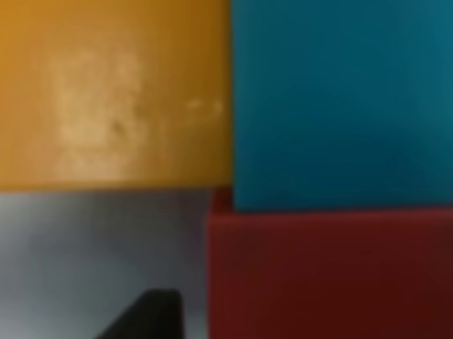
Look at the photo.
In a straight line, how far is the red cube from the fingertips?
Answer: I'd put it at 1.9 cm.
